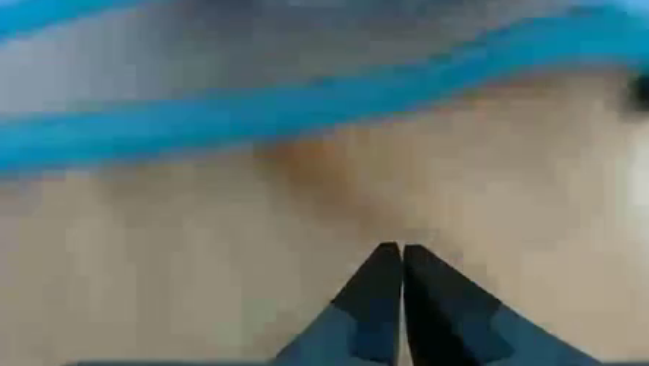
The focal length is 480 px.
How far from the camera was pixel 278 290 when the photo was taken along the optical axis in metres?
0.133

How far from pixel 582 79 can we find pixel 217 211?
0.130 m

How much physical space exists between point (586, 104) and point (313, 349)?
0.458 feet

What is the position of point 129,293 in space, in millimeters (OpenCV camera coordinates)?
(-53, 30, 133)

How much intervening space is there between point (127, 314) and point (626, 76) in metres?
0.177

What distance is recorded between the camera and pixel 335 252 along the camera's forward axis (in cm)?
13.7

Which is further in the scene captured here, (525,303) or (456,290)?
(525,303)

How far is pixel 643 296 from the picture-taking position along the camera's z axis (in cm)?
13.2

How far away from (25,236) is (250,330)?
69 millimetres

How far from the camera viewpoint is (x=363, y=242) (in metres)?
0.138

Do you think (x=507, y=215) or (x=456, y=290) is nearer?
(x=456, y=290)

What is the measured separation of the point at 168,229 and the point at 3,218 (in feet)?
0.151

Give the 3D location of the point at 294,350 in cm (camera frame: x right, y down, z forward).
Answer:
(-0.4, 2.1, 6.0)

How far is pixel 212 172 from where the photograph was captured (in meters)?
0.146

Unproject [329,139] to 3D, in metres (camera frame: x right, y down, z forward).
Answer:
(0.002, -0.013, 0.150)

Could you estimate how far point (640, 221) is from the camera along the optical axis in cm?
14.0

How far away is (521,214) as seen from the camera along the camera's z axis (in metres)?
0.141

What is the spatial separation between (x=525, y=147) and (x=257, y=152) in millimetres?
86

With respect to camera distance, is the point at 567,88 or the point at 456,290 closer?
the point at 456,290

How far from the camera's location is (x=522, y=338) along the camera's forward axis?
61 mm

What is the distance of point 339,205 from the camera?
0.142 meters
